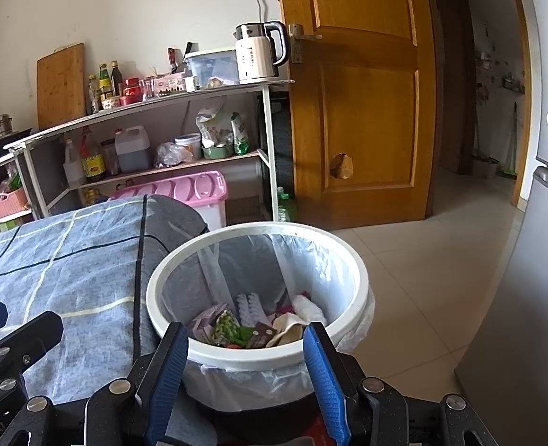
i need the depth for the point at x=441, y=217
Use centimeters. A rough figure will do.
156 cm
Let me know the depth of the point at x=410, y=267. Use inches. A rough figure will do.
45 in
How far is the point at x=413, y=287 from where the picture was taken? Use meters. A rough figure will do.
1.03 m
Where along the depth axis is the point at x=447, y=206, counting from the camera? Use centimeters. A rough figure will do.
171 cm
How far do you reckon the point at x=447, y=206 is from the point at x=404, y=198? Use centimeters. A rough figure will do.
55 cm
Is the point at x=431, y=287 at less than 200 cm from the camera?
yes
